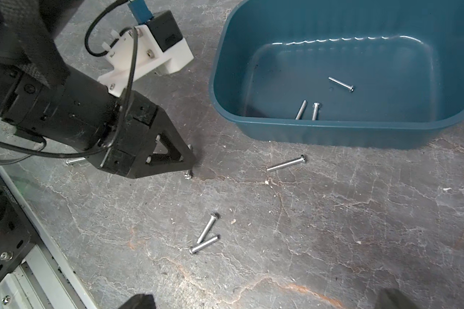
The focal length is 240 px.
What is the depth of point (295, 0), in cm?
29.7
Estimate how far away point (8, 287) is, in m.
0.307
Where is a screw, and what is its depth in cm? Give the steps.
Position in the image: (211, 241)
Opposite edges: (189, 251), (219, 237)
Size in the image = √((219 − 189)² + (251 − 237)²) = 33 px
Actual size ≈ 3.5 cm
Depth = focal length × actual size ÷ size in the image = 240 × 3.5 ÷ 33 = 25.5 cm
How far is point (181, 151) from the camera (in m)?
0.274
